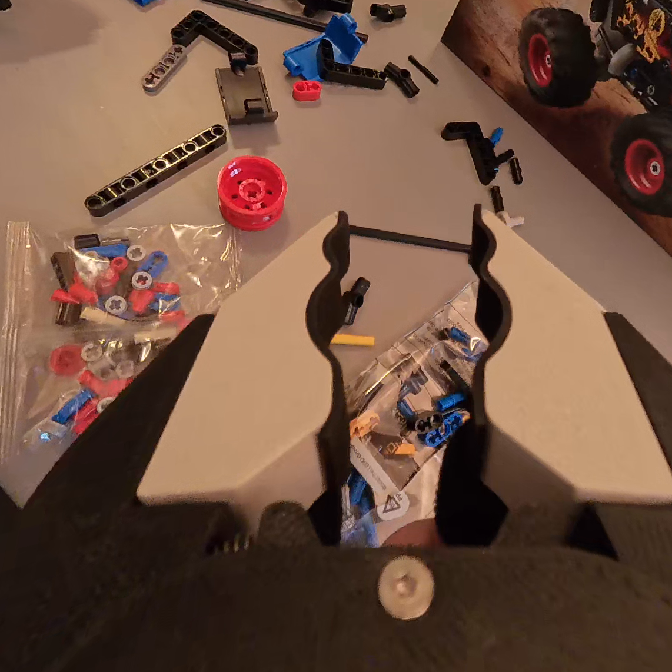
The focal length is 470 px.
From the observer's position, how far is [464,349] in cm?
23.6

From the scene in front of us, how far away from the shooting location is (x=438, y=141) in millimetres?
262

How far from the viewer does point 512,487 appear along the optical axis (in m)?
0.073

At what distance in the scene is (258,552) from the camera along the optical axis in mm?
59

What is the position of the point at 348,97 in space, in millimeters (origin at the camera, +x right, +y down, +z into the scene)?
(10, -139, 258)

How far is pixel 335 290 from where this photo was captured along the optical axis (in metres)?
0.108

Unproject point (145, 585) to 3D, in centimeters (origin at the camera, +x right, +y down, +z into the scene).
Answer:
(-1.9, 2.6, 6.2)

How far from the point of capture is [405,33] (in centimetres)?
27.2

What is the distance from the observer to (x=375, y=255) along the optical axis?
0.244 meters

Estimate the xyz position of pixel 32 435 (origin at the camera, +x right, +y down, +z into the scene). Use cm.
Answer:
(-10.6, 3.3, 20.4)

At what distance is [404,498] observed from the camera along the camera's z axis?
212mm

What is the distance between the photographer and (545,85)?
0.244m
